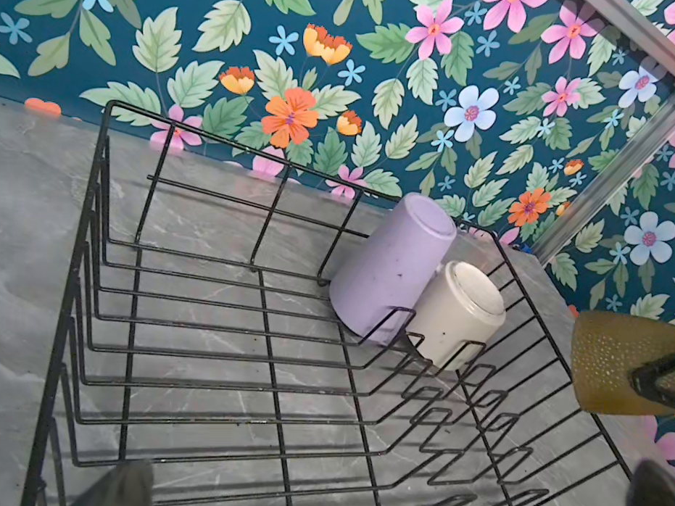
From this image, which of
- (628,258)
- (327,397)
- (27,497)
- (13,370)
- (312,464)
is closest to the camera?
(27,497)

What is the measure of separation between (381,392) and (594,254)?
605mm

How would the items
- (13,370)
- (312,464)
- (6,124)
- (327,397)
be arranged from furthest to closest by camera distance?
1. (6,124)
2. (327,397)
3. (312,464)
4. (13,370)

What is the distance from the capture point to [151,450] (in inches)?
14.29

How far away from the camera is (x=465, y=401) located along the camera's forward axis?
55.0cm

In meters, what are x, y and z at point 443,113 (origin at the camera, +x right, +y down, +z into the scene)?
(0.157, -0.192, 0.686)

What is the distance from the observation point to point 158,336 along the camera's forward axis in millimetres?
422

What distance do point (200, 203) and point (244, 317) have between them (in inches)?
5.80

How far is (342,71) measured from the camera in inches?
23.80

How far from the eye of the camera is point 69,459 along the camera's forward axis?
0.339 meters

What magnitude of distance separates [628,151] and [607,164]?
4.1 cm

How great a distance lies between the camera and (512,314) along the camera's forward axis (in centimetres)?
72.8

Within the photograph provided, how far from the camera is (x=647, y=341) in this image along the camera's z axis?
327 mm

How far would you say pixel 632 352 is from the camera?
0.329 meters

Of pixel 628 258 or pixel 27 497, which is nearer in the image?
pixel 27 497

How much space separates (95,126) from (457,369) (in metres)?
0.471

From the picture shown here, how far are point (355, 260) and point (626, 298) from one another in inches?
23.57

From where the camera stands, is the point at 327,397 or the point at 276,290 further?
the point at 276,290

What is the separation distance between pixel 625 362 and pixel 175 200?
44.5 centimetres

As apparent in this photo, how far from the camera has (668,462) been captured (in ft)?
2.405

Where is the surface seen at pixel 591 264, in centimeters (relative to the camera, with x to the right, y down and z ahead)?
(49.0, 2.2, 88.4)

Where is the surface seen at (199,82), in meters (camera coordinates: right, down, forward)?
(-0.158, -0.187, 0.574)

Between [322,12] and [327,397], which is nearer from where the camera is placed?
[327,397]
